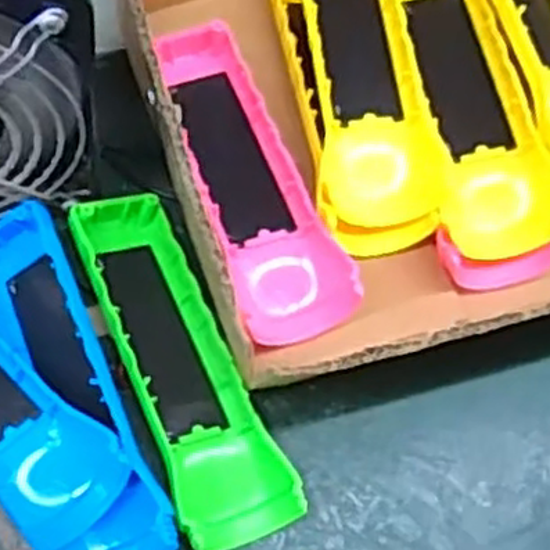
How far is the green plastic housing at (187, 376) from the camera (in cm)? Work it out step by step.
Opposite edges: (84, 202), (256, 542)
Physical span ~ 15.9 cm
Span in pixels = sqrt((256 - 84)**2 + (542 - 202)**2) = 381 px
Focal length ~ 920 px
Depth = focal length * physical span / span in pixels = 920 * 15.9 / 381 = 38.4 cm
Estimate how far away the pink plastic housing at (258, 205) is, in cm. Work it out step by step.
Opposite edges: (206, 22), (313, 338)
Physical span ~ 14.7 cm
Span in pixels = sqrt((313 - 206)**2 + (338 - 22)**2) = 334 px
Depth = focal length * physical span / span in pixels = 920 * 14.7 / 334 = 40.5 cm
